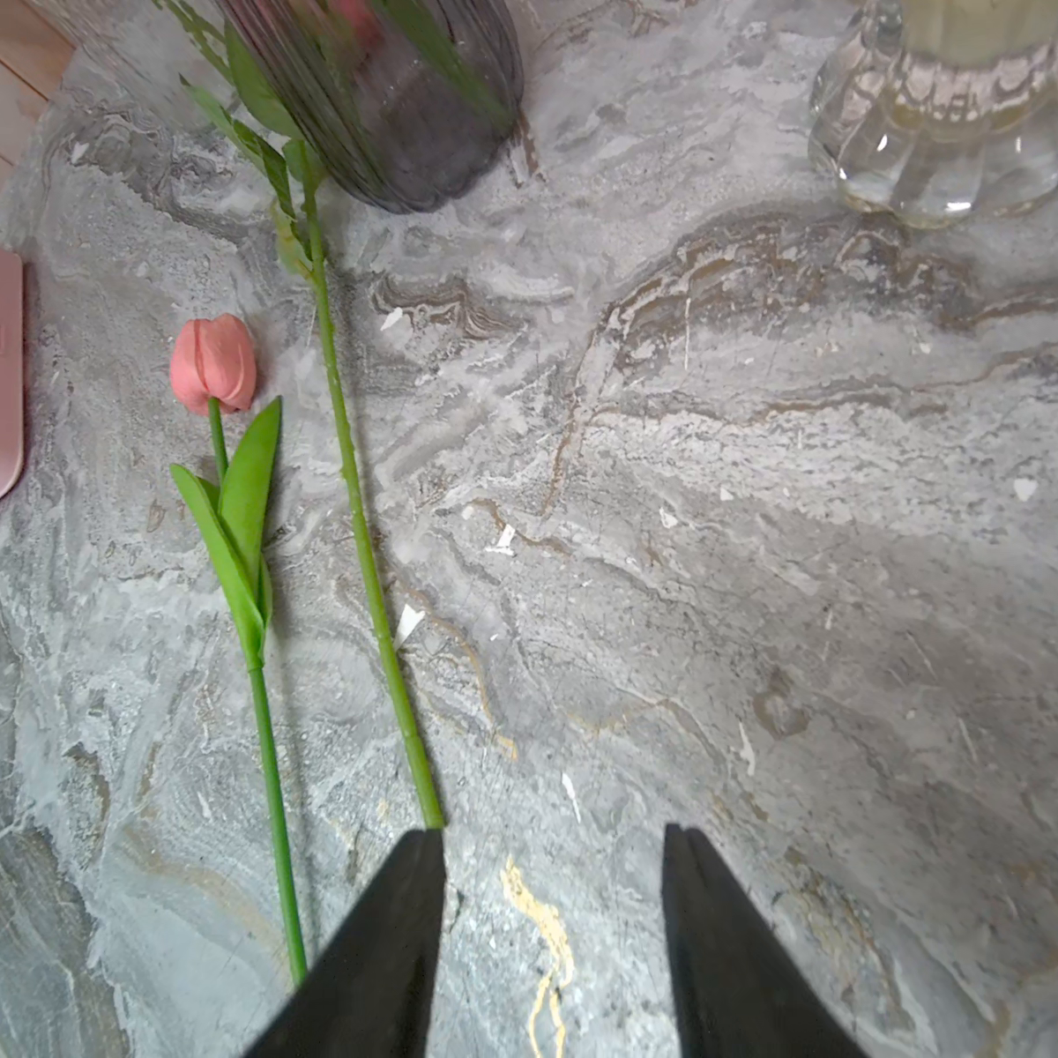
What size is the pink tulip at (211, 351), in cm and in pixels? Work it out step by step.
True span ~ 3.6 cm
Opposite edges: (208, 319), (216, 399)
Span in pixels = sqrt((216 - 208)**2 + (399 - 319)**2) = 80 px
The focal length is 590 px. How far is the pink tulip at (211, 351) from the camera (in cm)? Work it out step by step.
Distance from the camera = focal length * true span / span in pixels = 590 * 3.6 / 80 = 26.6 cm
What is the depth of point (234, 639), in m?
0.260
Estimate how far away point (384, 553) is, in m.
0.240
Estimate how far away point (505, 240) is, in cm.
25.6
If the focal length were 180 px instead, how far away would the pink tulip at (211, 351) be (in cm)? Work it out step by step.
Distance from the camera = focal length * true span / span in pixels = 180 * 3.6 / 80 = 8.1 cm
